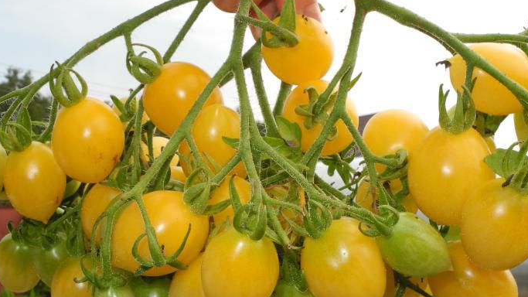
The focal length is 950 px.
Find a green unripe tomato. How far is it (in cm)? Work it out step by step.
Pixel: (414, 247)
Endpoints: (382, 234), (451, 267)
Apparent size = √((451 − 382)² + (267 − 234)²) = 76 px
True size ≈ 3.0 cm
Distance = focal length × true size ÷ apparent size = 950 × 3.0 ÷ 76 = 37.5 cm
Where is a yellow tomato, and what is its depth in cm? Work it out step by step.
Pixel: (447, 172)
Endpoints: (427, 216), (468, 129)
Apparent size = √((468 − 427)² + (216 − 129)²) = 96 px
True size ≈ 3.9 cm
Distance = focal length × true size ÷ apparent size = 950 × 3.9 ÷ 96 = 38.6 cm
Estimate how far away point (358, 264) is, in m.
0.370
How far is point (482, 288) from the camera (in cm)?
40.0
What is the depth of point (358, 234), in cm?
37.8
